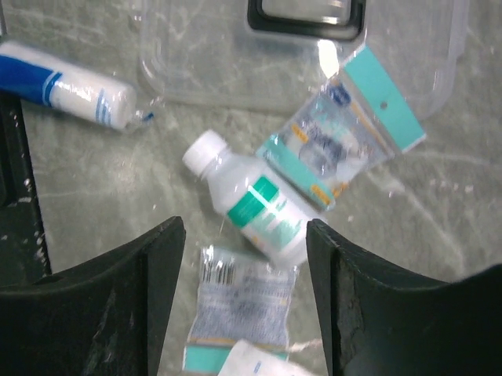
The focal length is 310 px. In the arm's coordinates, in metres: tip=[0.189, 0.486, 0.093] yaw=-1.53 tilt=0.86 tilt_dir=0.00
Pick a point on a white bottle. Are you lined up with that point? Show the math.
White bottle: at (249, 195)
Spot straight below the gripper: (249, 212)
Gap right in the image: about 0.000 m
Gap up in the image: about 0.010 m
Image right, in the arm's axes = (cos(yaw), sin(yaw)) = (cos(-1.53), sin(-1.53)) = (0.041, -0.999)
Image up, in the arm's axes = (-sin(yaw), cos(yaw)) = (0.999, 0.041)
Move = gap right * image right + gap up * image up = 0.000 * (0.041, -0.999) + 0.010 * (0.999, 0.041) = (0.010, 0.000) m
Target = tip + move = (0.189, 0.486) + (0.010, 0.000) = (0.199, 0.486) m
Length of the move = sqrt(0.010^2 + 0.000^2) = 0.010 m
Lined up (within 0.02 m)? 0.010 < 0.02, so yes
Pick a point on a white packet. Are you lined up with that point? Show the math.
White packet: at (246, 360)
Spot straight below the gripper: (249, 212)
Gap right in the image: about -0.001 m
Gap up in the image: about -0.108 m
Image right, in the arm's axes = (cos(yaw), sin(yaw)) = (cos(-1.53), sin(-1.53)) = (0.041, -0.999)
Image up, in the arm's axes = (-sin(yaw), cos(yaw)) = (0.999, 0.041)
Move = gap right * image right + gap up * image up = -0.001 * (0.041, -0.999) + (-0.108) * (0.999, 0.041) = (-0.108, -0.003) m
Target = tip + move = (0.189, 0.486) + (-0.108, -0.003) = (0.081, 0.483) m
Length of the move = sqrt((-0.108)^2 + (-0.003)^2) = 0.108 m
Lined up (within 0.02 m)? 0.108 >= 0.02, so no
